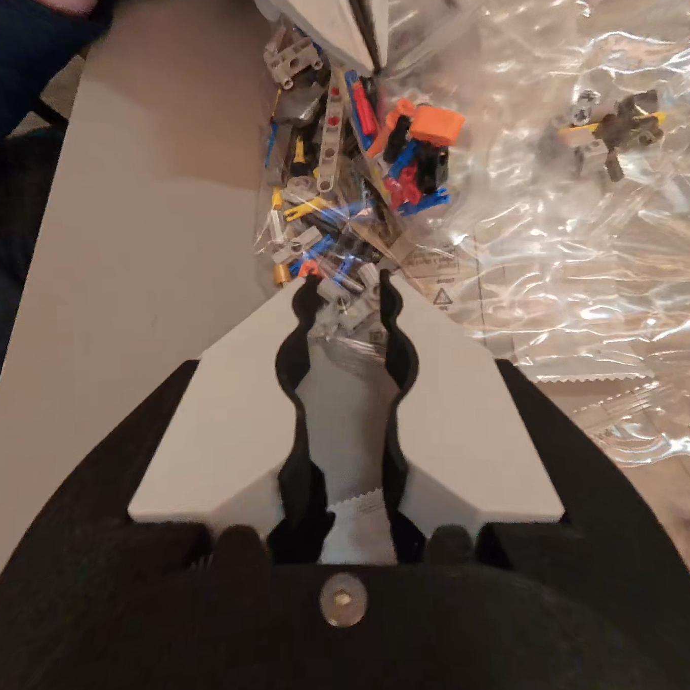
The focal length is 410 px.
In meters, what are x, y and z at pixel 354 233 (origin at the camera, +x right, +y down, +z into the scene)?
(0.004, -0.048, 0.170)

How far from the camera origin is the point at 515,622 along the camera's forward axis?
5.0 centimetres

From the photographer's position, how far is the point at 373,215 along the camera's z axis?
170 millimetres

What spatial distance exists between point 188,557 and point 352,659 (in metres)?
0.027

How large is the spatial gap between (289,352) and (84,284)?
17.1 cm

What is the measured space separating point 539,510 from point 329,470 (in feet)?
0.378

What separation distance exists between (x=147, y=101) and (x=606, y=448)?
0.278 m

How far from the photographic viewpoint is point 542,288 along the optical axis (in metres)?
0.160

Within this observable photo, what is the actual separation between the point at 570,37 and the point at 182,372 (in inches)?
8.21

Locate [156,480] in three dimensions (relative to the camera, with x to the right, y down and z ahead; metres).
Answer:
(-0.031, 0.022, 0.069)

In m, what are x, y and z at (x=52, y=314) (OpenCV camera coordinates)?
(-0.153, -0.017, 0.214)

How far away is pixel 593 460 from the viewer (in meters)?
0.072

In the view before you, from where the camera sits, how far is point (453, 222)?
0.565 feet

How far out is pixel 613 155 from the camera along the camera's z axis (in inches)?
6.17

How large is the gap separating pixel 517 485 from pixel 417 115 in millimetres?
109

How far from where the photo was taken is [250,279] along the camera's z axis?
0.192m

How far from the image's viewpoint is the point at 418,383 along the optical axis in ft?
0.289

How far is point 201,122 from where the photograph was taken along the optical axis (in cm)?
21.1
